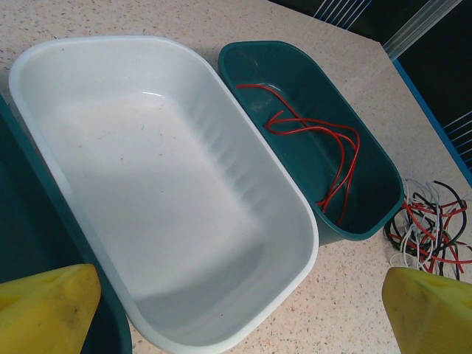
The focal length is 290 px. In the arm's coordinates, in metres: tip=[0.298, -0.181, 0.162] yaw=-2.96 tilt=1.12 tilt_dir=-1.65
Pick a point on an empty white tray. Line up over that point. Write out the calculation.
Empty white tray: at (44, 66)
Going straight down, the gripper lands at: (143, 325)
Offset right in the image ≈ -0.111 m
Offset up in the image ≈ 0.158 m
Image right, in the arm's axes = (cos(yaw), sin(yaw)) = (cos(-2.96), sin(-2.96)) = (-0.984, -0.181)
Image up, in the arm's axes = (-sin(yaw), cos(yaw)) = (0.181, -0.984)
Move = offset right * image right + offset up * image up = -0.111 * (-0.984, -0.181) + 0.158 * (0.181, -0.984) = (0.138, -0.135) m
Goal = tip + move = (0.298, -0.181) + (0.138, -0.135) = (0.436, -0.316) m
Length of the move = sqrt(0.138^2 + (-0.135)^2) = 0.193 m
Lined up already (within 0.02 m)? 0.193 >= 0.02, so no
